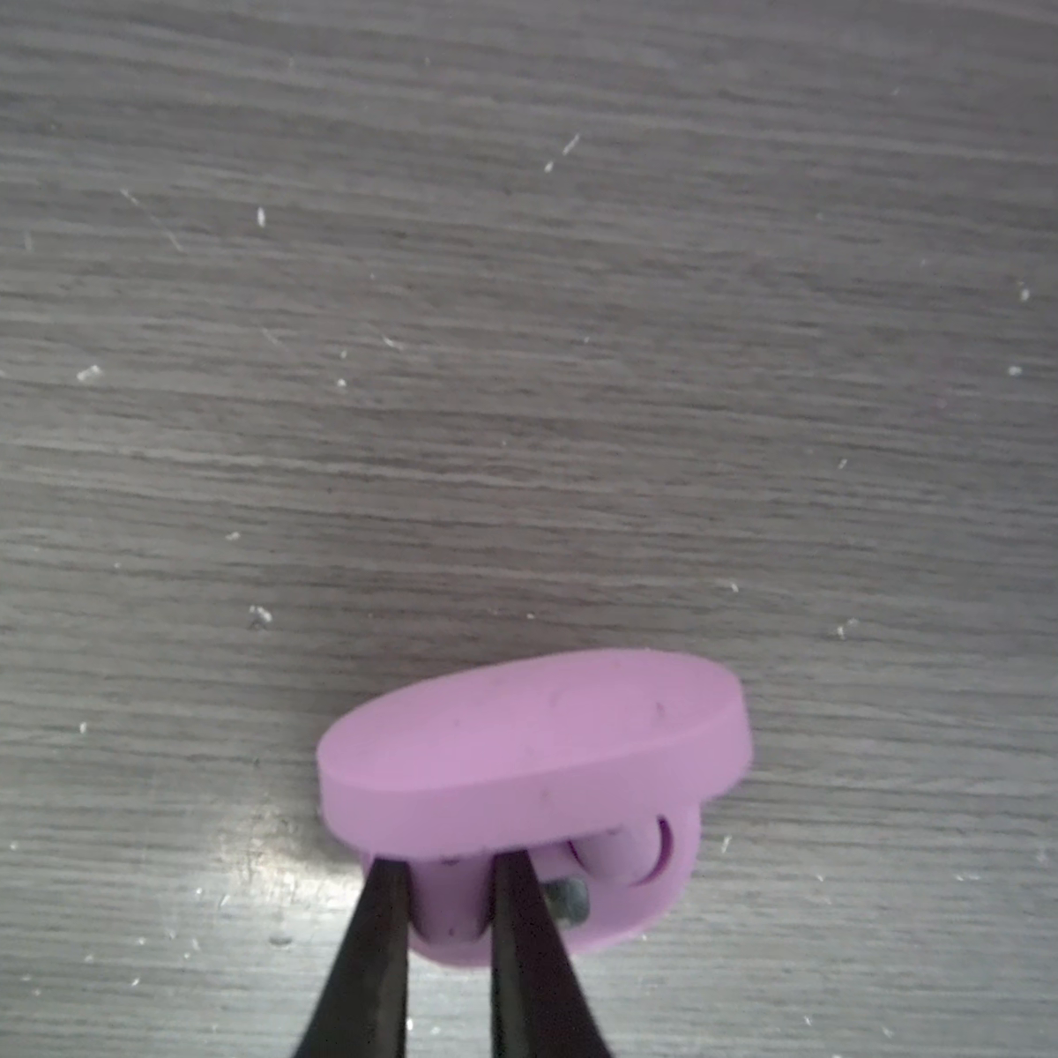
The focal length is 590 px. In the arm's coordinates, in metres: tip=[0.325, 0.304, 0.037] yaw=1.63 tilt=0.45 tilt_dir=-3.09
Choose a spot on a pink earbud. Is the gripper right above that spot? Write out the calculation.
Pink earbud: at (449, 908)
Going straight down, the gripper lands at: (460, 871)
Offset right in the image ≈ -0.002 m
Offset up in the image ≈ 0.002 m
Image right, in the arm's axes = (cos(yaw), sin(yaw)) = (cos(1.63), sin(1.63)) = (-0.059, 0.998)
Image up, in the arm's axes = (-sin(yaw), cos(yaw)) = (-0.998, -0.059)
Move = offset right × image right + offset up × image up = -0.002 × (-0.059, 0.998) + 0.002 × (-0.998, -0.059) = (-0.002, -0.002) m
Goal = tip + move = (0.325, 0.304) + (-0.002, -0.002) = (0.323, 0.302) m
Distance to move = √((-0.002)² + (-0.002)²) = 0.003 m
Lined up (within 0.02 m)? 0.003 < 0.02, so yes
